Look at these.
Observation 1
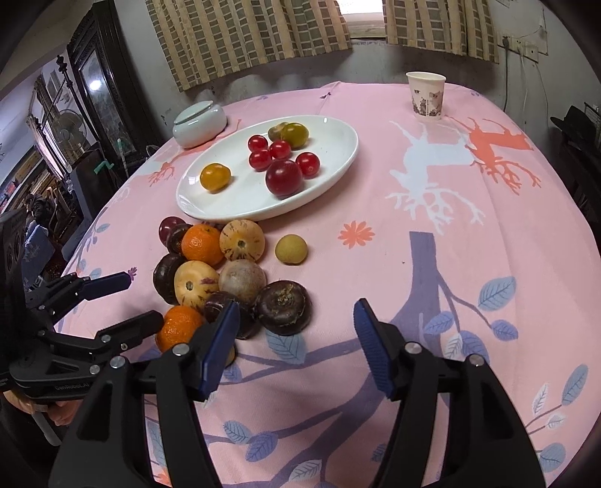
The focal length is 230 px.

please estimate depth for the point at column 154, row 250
roughly 27.2 cm
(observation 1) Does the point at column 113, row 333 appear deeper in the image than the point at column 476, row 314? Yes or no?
no
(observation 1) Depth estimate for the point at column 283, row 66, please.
roughly 84.0 cm
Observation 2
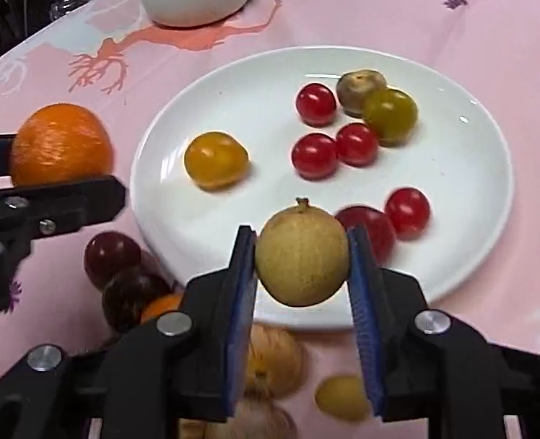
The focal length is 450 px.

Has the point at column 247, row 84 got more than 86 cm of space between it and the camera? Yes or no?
no
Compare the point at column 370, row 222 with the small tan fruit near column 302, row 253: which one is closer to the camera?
the small tan fruit near column 302, row 253
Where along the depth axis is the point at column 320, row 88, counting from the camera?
roughly 32.6 cm
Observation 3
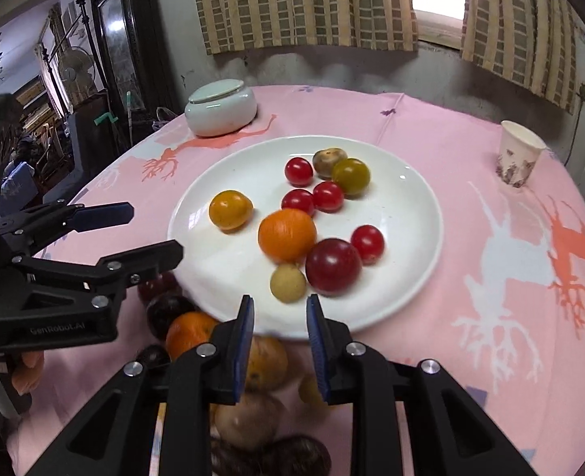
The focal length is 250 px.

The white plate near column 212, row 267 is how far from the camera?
roughly 21.4 cm
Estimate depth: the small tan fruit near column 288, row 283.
roughly 16.9 cm
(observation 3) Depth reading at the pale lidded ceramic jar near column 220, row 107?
roughly 37.2 cm
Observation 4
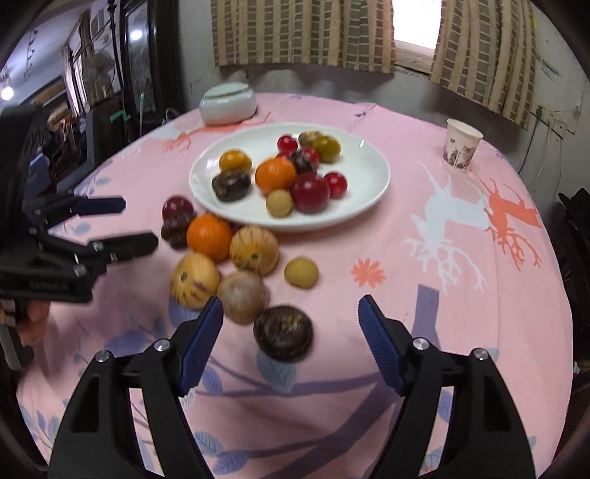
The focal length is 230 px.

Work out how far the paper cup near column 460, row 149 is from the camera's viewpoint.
roughly 28.2 cm
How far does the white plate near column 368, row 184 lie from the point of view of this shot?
roughly 26.8 cm
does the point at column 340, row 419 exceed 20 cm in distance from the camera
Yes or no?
no
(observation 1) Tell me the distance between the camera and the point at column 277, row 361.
roughly 15.4 cm
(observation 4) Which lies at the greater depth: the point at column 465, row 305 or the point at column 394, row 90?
the point at column 394, row 90
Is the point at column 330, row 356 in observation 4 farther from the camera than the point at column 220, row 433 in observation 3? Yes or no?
yes
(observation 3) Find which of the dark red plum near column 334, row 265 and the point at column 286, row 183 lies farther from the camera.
the point at column 286, row 183
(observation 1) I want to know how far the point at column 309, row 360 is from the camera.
roughly 15.0 cm
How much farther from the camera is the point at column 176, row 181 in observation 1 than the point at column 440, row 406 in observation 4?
26.6 cm
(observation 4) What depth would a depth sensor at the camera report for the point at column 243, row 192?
roughly 25.2 cm
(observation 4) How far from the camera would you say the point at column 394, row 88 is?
roughly 75.6 cm
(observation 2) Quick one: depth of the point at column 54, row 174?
roughly 15.2 cm
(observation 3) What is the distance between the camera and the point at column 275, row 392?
roughly 14.7 cm
